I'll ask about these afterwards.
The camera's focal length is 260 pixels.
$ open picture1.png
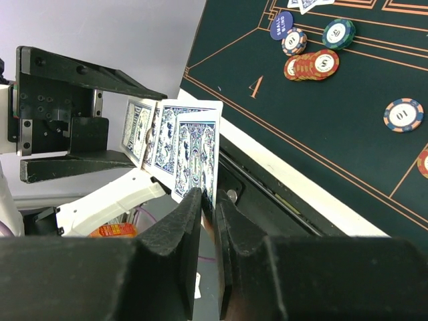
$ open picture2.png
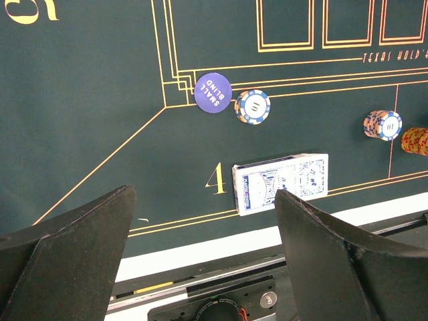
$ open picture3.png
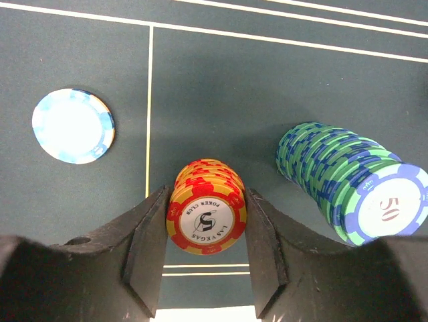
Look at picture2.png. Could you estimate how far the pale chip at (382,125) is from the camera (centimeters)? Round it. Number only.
36
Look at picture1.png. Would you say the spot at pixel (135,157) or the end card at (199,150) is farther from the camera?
spot at pixel (135,157)
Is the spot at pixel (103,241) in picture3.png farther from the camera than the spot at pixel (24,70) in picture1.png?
Nope
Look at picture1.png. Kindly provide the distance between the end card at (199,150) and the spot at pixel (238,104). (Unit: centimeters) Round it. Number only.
41
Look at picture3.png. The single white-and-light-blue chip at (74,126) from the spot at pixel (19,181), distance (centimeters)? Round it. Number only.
5
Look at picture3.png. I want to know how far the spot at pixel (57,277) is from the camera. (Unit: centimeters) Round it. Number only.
4
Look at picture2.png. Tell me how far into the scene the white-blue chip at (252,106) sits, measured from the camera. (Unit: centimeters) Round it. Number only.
32
